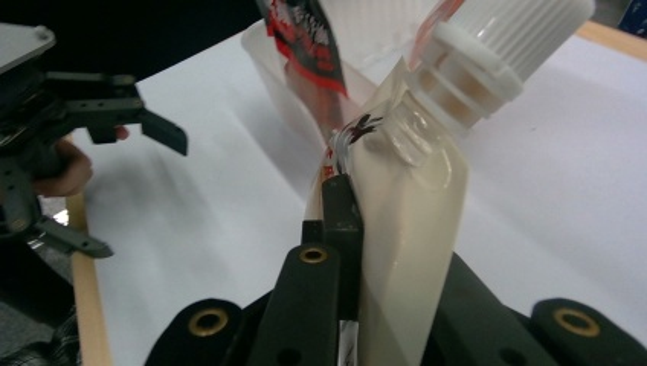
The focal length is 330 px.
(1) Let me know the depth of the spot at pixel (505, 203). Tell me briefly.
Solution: Looks like 24.6 cm.
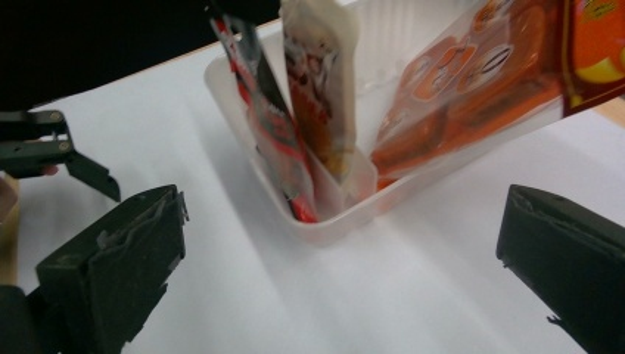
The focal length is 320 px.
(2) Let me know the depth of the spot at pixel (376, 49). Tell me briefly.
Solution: Looks like 31.0 cm.
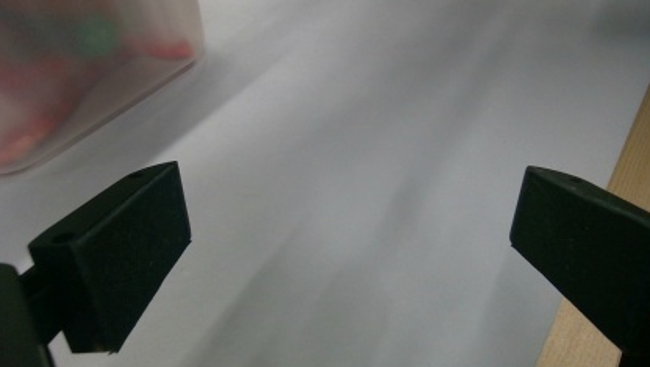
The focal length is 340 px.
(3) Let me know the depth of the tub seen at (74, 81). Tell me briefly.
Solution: Looks like 14.9 cm.
